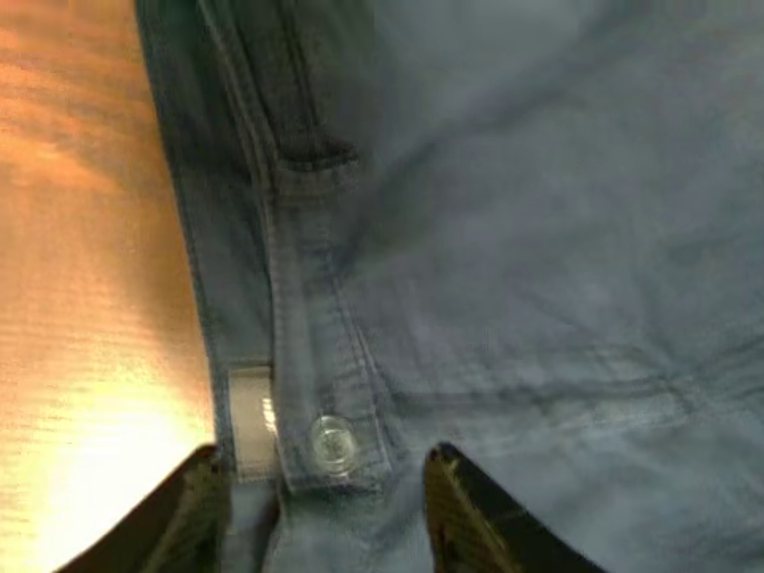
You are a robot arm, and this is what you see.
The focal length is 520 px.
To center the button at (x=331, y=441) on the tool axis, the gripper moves 0.003 m right and 0.066 m down.
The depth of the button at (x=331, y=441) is 0.195 m.
